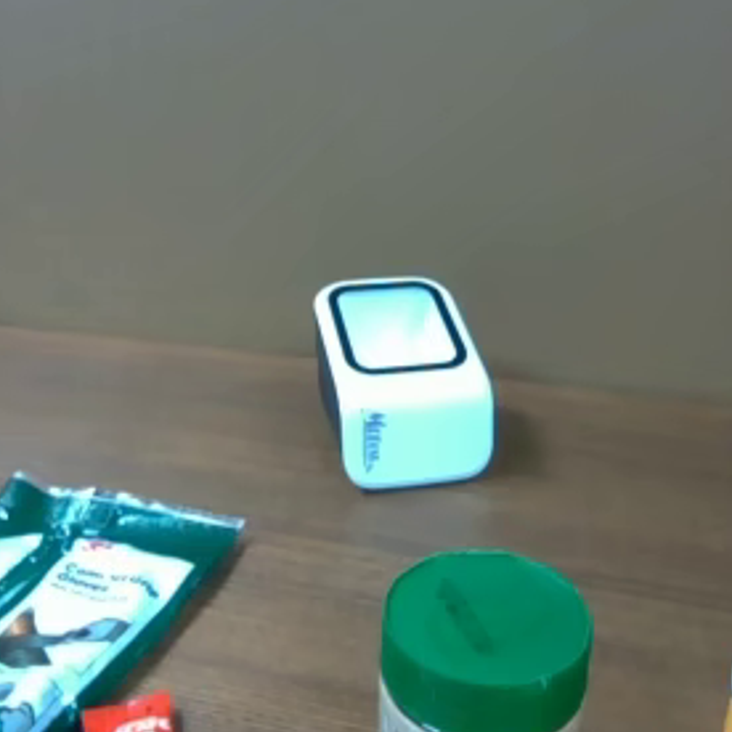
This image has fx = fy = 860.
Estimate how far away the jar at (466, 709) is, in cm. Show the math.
Real span ≈ 6.1 cm
Opposite edges: (380, 709), (579, 709)
Apparent span = 579 − 380 = 199 px
Distance = focal length × real span ÷ apparent span = 860 × 6.1 ÷ 199 = 26.4 cm
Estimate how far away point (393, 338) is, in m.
0.517
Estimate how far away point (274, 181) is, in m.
0.620
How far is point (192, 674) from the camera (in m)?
0.359
